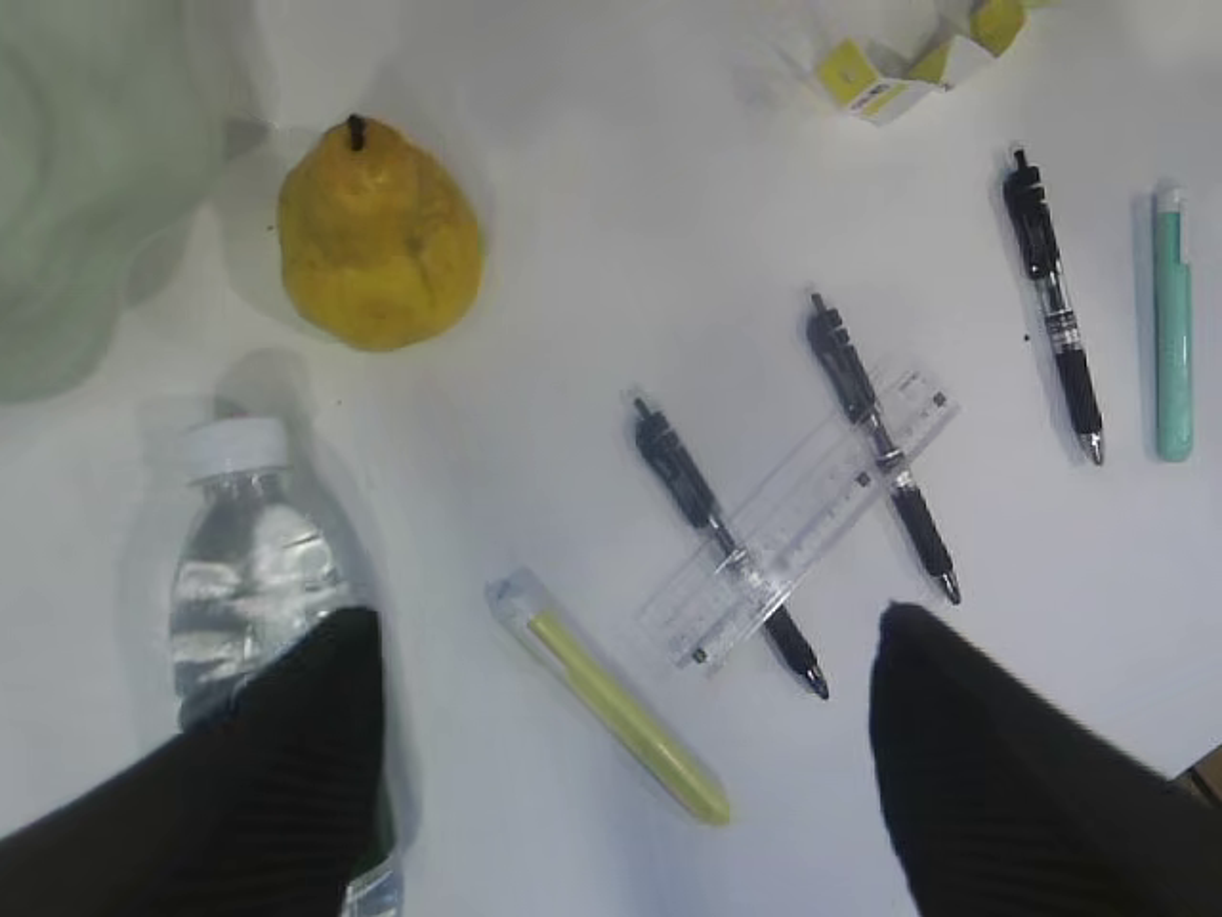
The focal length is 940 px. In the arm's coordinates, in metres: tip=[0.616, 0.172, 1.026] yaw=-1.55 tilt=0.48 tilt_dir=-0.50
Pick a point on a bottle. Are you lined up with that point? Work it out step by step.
Bottle: pixel (260, 574)
Where the gripper would land: (458, 534)
Gap right in the image ≈ -0.066 m
Gap up in the image ≈ -0.009 m
Image right, in the arm's axes = (cos(yaw), sin(yaw)) = (cos(-1.55), sin(-1.55)) = (0.021, -1.000)
Image up, in the arm's axes = (-sin(yaw), cos(yaw)) = (1.000, 0.021)
Move = gap right * image right + gap up * image up = -0.066 * (0.021, -1.000) + (-0.009) * (1.000, 0.021) = (-0.010, 0.066) m
Target = tip + move = (0.616, 0.172) + (-0.010, 0.066) = (0.606, 0.238) m
Length of the move = sqrt((-0.010)^2 + 0.066^2) = 0.067 m
Lined up (within 0.02 m)? 0.067 >= 0.02, so no
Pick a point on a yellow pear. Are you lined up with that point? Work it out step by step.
Yellow pear: pixel (379, 230)
Where the gripper would land: (458, 534)
Gap right in the image ≈ -0.032 m
Gap up in the image ≈ 0.098 m
Image right, in the arm's axes = (cos(yaw), sin(yaw)) = (cos(-1.55), sin(-1.55)) = (0.021, -1.000)
Image up, in the arm's axes = (-sin(yaw), cos(yaw)) = (1.000, 0.021)
Move = gap right * image right + gap up * image up = -0.032 * (0.021, -1.000) + 0.098 * (1.000, 0.021) = (0.097, 0.034) m
Target = tip + move = (0.616, 0.172) + (0.097, 0.034) = (0.713, 0.206) m
Length of the move = sqrt(0.097^2 + 0.034^2) = 0.103 m
Lined up (within 0.02 m)? 0.103 >= 0.02, so no
